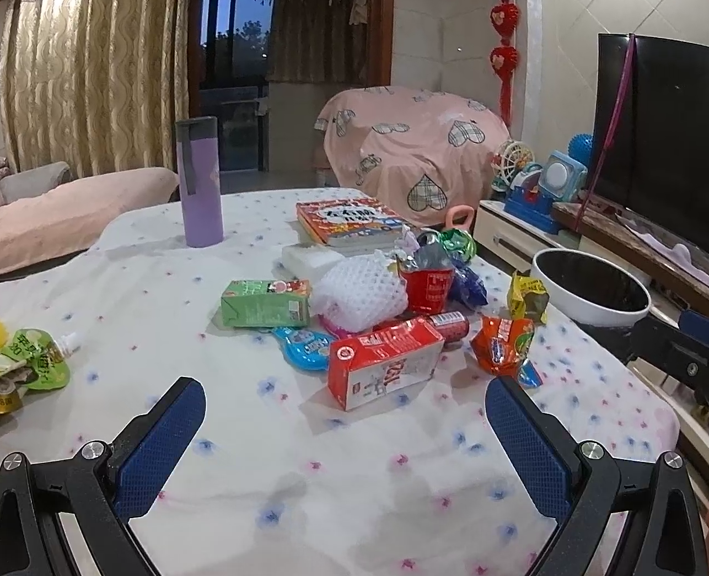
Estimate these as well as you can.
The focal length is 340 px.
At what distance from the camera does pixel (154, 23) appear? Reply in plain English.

Looking through the camera, pixel (154, 23) is about 1.39 m away.

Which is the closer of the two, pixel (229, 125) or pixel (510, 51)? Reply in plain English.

The nearer to the camera, of pixel (229, 125) and pixel (510, 51), is pixel (510, 51).

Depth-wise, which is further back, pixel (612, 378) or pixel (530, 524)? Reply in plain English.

Ranking pixel (612, 378) and pixel (530, 524) by depth, the farther comes out as pixel (612, 378).

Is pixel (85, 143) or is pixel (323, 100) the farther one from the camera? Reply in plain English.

Checking pixel (85, 143) against pixel (323, 100), the farther from the camera turns out to be pixel (323, 100).

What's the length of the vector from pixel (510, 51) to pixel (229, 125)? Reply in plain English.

The vector from pixel (510, 51) to pixel (229, 125) has a length of 2.95 m.

